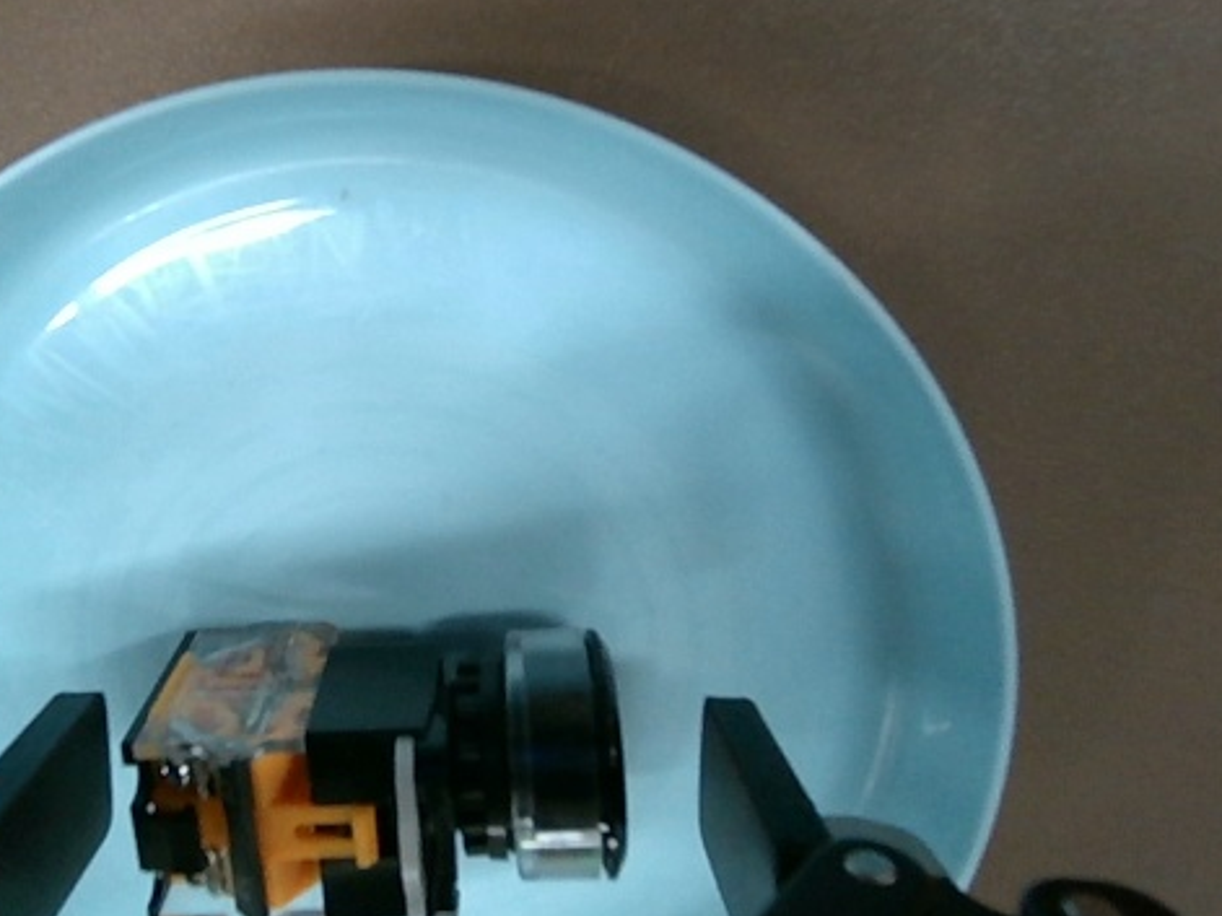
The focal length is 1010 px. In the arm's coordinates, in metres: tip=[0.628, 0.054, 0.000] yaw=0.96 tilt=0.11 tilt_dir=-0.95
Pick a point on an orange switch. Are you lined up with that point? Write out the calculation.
Orange switch: at (367, 777)
Where the gripper would land: (404, 752)
Offset right in the image ≈ -0.001 m
Offset up in the image ≈ 0.016 m (measured parallel to the ground, though from here the point appears below the landing spot)
Image right, in the arm's axes = (cos(yaw), sin(yaw)) = (cos(0.96), sin(0.96)) = (0.574, 0.819)
Image up, in the arm's axes = (-sin(yaw), cos(yaw)) = (-0.819, 0.574)
Move = offset right × image right + offset up × image up = -0.001 × (0.574, 0.819) + 0.016 × (-0.819, 0.574) = (-0.014, 0.008) m
Goal = tip + move = (0.628, 0.054) + (-0.014, 0.008) = (0.614, 0.062) m
Distance to move = √((-0.014)² + 0.008²) = 0.016 m
Lined up (within 0.02 m)? 0.016 < 0.02, so yes
